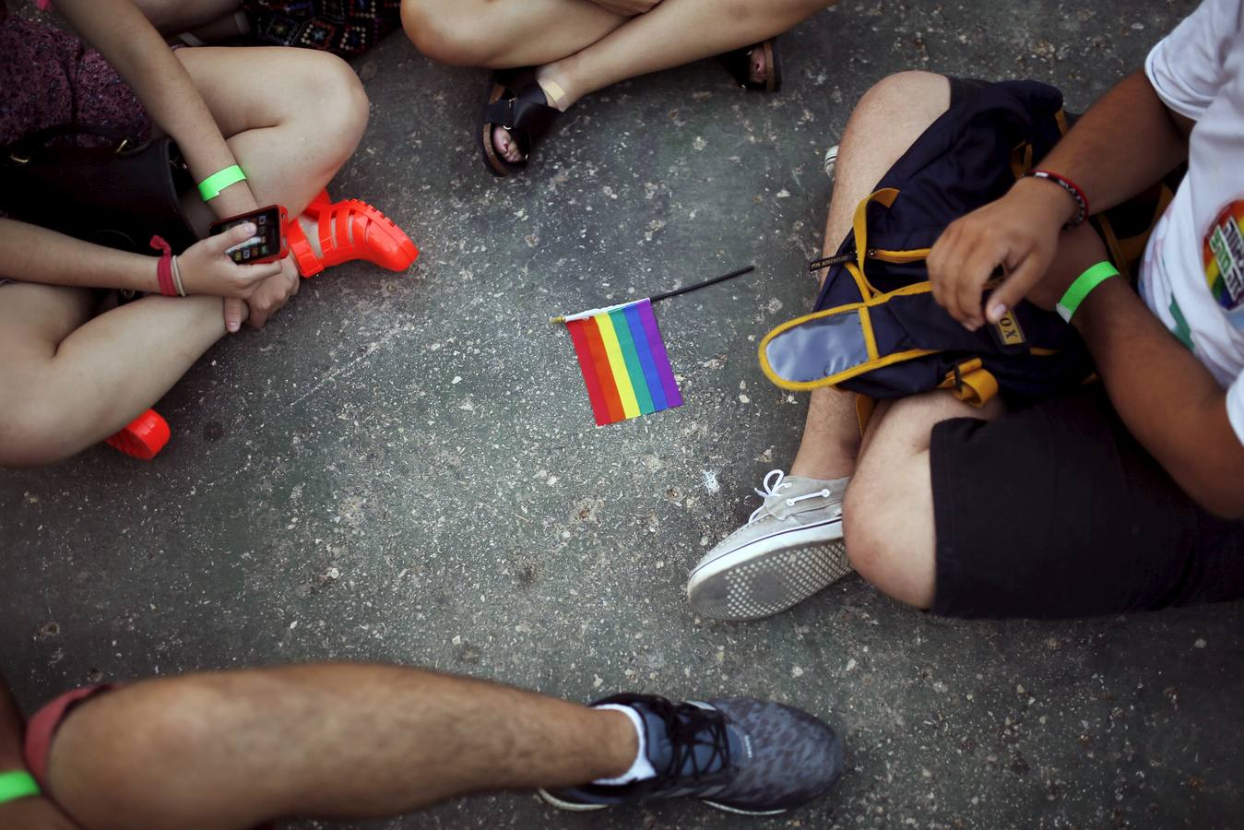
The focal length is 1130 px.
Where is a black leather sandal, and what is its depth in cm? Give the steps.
Location: (514, 117)
Edges: (499, 174), (525, 68)
Size in the image = sqrt((525 - 499)^2 + (174 - 68)^2) = 109 px
True size: about 12.3 cm
Distance from the camera = focal length * true size / size in the image = 1130 * 12.3 / 109 = 127.5 cm
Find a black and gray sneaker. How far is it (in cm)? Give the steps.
Location: (722, 757)
Edges: (540, 791), (841, 749)
Size in the image = sqrt((841 - 540)^2 + (791 - 749)^2) = 304 px
True size: about 27.3 cm
Distance from the camera = focal length * true size / size in the image = 1130 * 27.3 / 304 = 101.5 cm
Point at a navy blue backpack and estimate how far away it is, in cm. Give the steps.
Location: (894, 287)
Edges: (854, 391), (1059, 92)
Size in the image = sqrt((1059 - 854)^2 + (391 - 92)^2) = 363 px
True size: about 32.9 cm
Distance from the camera = focal length * true size / size in the image = 1130 * 32.9 / 363 = 102.4 cm
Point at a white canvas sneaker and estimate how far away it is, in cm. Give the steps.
Location: (776, 551)
Edges: (703, 615), (850, 480)
Size in the image = sqrt((850 - 703)^2 + (615 - 480)^2) = 200 px
True size: about 19.1 cm
Distance from the camera = focal length * true size / size in the image = 1130 * 19.1 / 200 = 107.9 cm
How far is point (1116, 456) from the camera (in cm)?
93.4
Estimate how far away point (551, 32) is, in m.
1.267
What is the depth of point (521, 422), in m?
1.215
